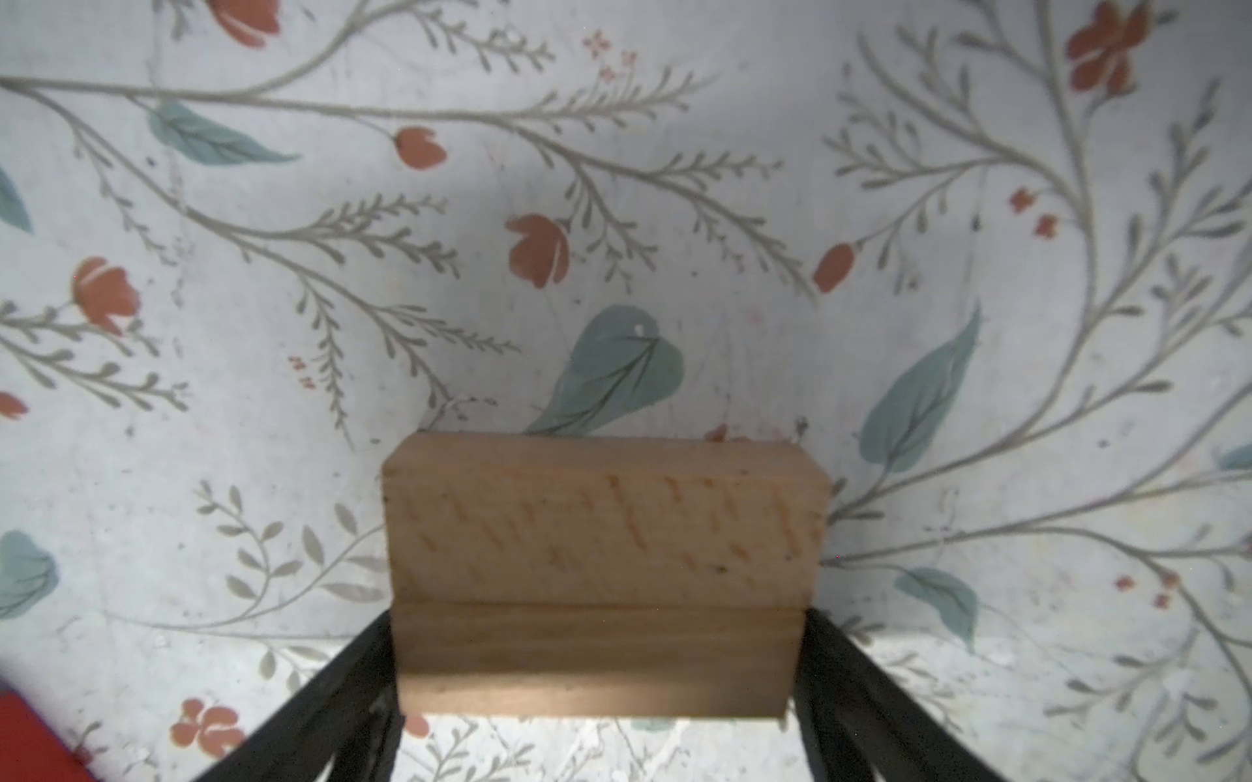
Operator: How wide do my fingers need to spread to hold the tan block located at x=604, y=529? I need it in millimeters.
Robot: Roughly 51 mm
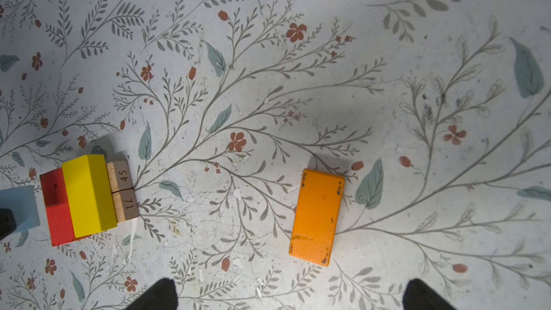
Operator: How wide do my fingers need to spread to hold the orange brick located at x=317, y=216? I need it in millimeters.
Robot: Roughly 29 mm
